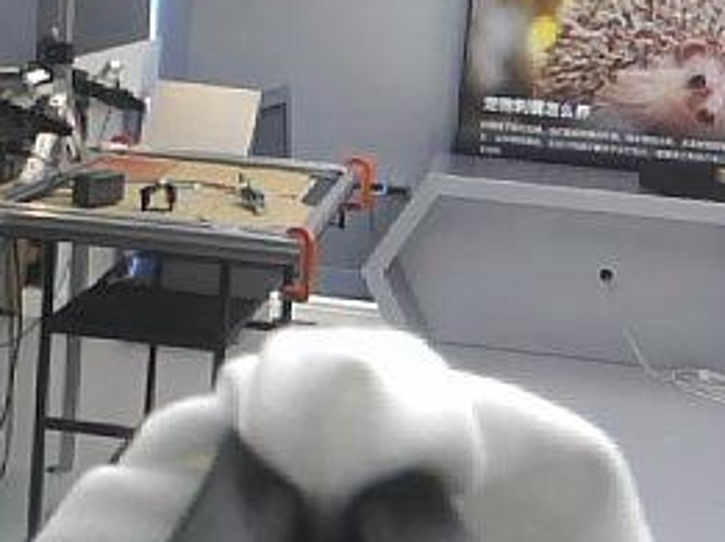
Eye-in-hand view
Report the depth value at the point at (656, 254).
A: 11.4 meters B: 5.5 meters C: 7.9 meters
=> B
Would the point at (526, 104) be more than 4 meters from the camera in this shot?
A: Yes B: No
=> A
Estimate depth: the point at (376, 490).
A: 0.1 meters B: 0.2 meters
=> A
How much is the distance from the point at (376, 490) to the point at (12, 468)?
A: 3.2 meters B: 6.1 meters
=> A
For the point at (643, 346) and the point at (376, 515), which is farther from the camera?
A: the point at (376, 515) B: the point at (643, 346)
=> B
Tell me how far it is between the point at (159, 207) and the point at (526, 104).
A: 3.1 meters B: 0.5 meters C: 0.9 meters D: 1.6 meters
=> A
